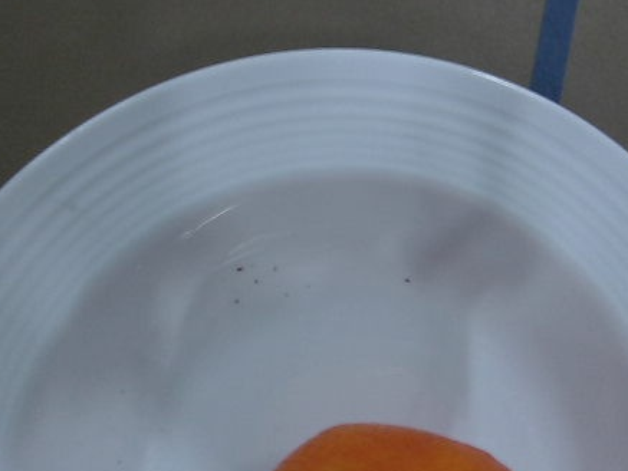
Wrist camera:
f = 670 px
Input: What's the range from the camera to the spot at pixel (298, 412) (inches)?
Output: Approx. 7.3 in
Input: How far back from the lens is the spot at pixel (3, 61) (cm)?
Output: Approx. 19.0 cm
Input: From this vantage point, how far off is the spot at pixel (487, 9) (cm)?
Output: Approx. 19.6 cm
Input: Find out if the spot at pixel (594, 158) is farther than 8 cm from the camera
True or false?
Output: True
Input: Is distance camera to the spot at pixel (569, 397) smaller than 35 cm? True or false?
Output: True
